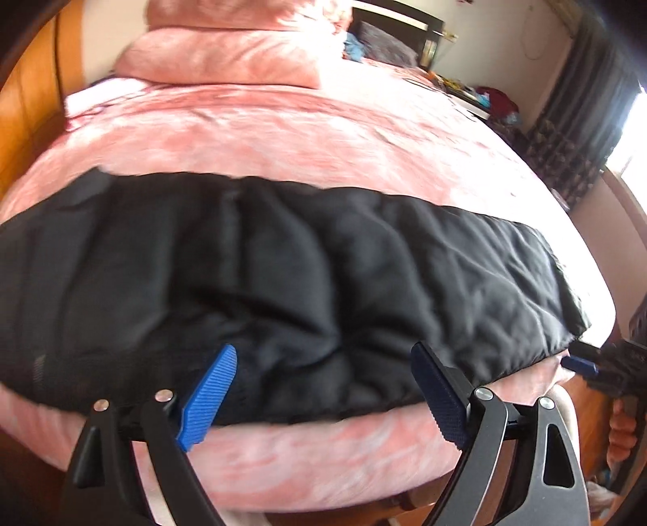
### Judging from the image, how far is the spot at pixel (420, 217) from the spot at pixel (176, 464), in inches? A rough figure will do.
around 10 in

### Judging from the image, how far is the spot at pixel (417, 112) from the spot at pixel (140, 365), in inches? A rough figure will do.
around 31 in

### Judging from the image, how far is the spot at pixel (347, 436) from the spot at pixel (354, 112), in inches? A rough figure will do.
around 22 in

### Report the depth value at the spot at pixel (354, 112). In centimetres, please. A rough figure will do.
around 44 cm

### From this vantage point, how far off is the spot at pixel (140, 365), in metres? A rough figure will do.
around 0.12 m

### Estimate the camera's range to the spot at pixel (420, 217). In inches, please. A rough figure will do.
around 9 in

